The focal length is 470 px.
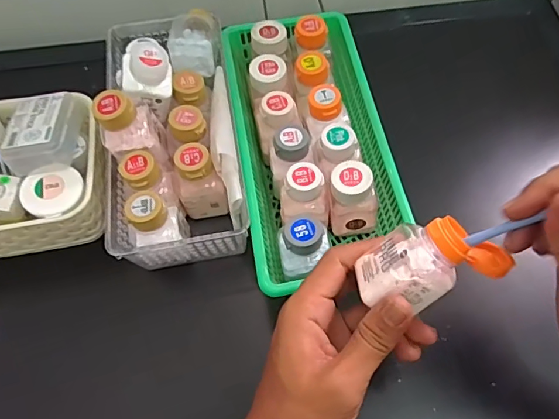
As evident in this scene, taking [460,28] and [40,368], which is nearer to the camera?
[40,368]

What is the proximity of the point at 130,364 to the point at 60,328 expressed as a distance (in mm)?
81

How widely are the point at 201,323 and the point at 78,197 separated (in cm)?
23.8

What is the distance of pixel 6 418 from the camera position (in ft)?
1.461

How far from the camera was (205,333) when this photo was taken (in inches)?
22.98

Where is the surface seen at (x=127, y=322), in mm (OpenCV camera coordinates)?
(-167, 126, 529)

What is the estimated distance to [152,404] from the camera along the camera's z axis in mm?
519

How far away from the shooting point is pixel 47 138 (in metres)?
0.416

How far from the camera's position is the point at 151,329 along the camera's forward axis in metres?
0.543

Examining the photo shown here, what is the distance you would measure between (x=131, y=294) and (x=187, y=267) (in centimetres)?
13.3

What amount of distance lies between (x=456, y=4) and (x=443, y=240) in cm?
44.3

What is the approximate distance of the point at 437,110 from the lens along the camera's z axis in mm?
576

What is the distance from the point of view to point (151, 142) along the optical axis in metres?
0.418

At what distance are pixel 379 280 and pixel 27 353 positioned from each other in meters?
0.376

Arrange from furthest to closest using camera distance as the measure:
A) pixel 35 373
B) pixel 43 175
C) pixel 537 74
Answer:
pixel 537 74, pixel 35 373, pixel 43 175

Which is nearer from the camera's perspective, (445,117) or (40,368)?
(40,368)

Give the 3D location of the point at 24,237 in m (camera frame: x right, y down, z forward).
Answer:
(-0.218, 0.026, 0.427)

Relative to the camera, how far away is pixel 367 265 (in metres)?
0.289

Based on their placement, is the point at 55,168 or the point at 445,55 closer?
the point at 55,168

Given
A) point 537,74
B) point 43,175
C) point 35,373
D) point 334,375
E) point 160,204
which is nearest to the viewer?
point 334,375

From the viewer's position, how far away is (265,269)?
1.194 feet

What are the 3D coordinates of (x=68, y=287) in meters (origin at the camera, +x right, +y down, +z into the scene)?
(-0.216, 0.082, 0.502)

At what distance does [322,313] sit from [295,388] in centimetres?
4.9
